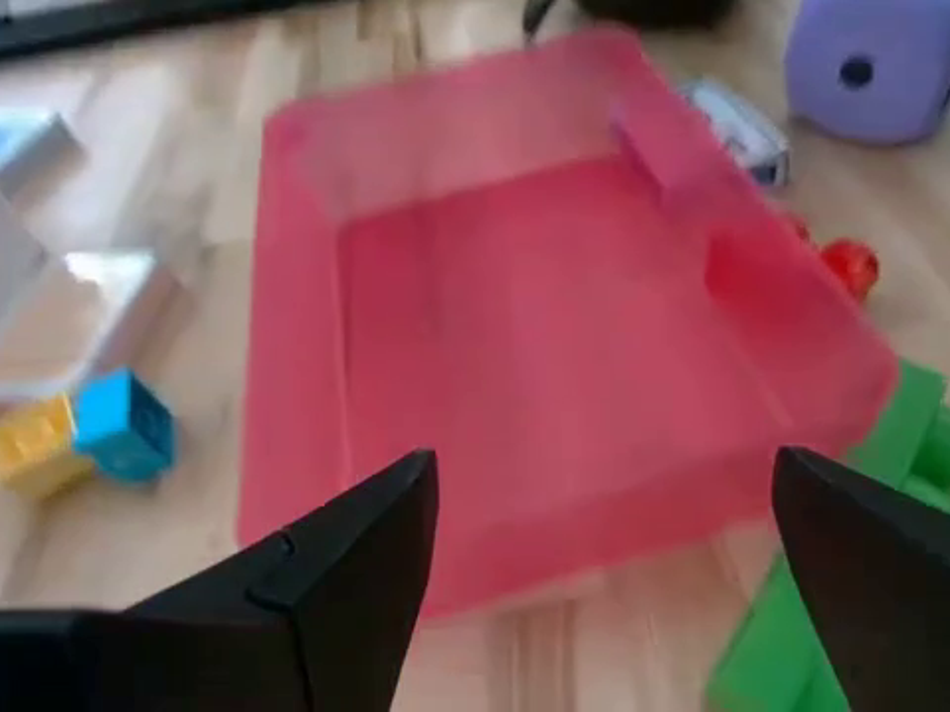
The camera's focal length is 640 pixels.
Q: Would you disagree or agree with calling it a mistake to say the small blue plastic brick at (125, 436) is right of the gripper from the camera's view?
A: agree
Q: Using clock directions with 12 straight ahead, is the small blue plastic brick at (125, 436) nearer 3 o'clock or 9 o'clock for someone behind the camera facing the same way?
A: 9 o'clock
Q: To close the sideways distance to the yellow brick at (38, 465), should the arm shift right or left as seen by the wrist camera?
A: left
